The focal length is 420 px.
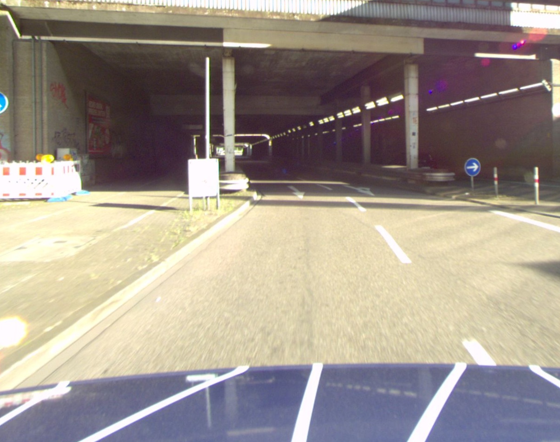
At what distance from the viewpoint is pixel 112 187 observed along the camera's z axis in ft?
59.8

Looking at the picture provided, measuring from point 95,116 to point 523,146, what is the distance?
20020 mm

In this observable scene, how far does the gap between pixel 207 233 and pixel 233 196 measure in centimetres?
615

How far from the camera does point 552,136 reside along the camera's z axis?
17.0 meters

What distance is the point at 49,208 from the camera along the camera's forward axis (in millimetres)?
12012

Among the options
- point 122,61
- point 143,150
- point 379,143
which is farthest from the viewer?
point 379,143

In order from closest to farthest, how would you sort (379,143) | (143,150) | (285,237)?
(285,237) → (143,150) → (379,143)

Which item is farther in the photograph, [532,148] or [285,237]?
[532,148]

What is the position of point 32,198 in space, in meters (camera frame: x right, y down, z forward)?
(-6.75, -0.70, 12.43)

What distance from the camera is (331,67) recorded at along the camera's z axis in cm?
2218

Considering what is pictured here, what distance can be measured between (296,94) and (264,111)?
10.3 feet

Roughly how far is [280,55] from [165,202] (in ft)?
33.1

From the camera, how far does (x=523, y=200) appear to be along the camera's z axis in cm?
1256

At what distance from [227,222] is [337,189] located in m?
8.18

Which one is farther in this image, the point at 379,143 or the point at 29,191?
the point at 379,143

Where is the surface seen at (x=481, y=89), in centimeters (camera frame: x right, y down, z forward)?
(1124, -723, 2176)

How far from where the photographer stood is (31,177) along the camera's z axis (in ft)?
40.5

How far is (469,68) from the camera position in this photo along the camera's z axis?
2182 centimetres

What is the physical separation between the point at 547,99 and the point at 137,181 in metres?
19.3

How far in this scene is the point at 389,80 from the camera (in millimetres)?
26393

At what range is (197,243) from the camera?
768 centimetres

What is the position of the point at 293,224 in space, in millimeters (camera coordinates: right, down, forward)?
(367, 37, 9870)
